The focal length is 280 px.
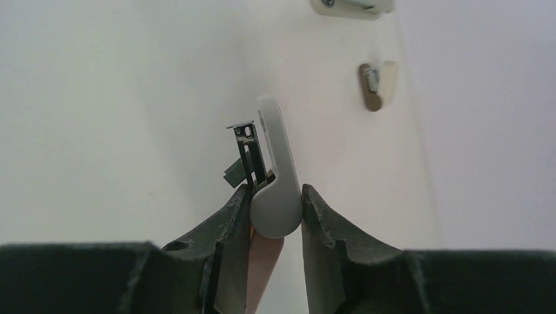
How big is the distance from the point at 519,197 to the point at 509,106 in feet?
0.54

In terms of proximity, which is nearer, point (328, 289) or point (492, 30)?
point (328, 289)

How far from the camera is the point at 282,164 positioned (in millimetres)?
127

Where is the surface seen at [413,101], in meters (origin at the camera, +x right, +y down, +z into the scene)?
(0.245, -0.104, 0.519)

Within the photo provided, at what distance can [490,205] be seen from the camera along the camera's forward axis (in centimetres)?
51.9

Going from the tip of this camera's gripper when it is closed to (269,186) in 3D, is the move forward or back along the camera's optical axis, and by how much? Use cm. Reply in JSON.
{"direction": "back", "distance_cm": 2.3}

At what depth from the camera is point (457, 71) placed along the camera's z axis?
453mm

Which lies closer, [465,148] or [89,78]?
[89,78]

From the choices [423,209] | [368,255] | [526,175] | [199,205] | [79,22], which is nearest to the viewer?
[368,255]

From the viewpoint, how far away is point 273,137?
0.414ft

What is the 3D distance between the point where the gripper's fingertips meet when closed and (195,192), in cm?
9.8

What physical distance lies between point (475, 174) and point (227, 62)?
496 mm

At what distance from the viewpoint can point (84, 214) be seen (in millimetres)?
171

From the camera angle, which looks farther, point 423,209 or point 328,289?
point 423,209

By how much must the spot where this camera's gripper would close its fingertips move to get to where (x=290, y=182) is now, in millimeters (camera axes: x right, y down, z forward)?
(6, -6, -22)

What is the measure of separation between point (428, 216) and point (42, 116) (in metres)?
0.62

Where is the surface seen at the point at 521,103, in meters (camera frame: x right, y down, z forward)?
(0.363, -0.081, 0.419)

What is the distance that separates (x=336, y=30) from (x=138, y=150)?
280mm

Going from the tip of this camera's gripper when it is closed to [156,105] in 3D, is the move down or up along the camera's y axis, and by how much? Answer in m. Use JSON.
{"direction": "up", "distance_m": 0.054}

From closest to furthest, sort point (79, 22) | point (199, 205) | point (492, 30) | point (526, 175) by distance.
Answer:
point (79, 22) < point (199, 205) < point (492, 30) < point (526, 175)

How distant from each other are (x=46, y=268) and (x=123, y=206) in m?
0.17

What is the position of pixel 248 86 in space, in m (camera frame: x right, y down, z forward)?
(-0.029, -0.065, 0.259)

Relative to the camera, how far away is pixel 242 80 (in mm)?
254

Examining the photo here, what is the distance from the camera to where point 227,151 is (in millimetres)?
243

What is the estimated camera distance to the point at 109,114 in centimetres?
18.1

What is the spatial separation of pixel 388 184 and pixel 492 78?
225 mm

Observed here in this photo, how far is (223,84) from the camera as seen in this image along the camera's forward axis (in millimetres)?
240
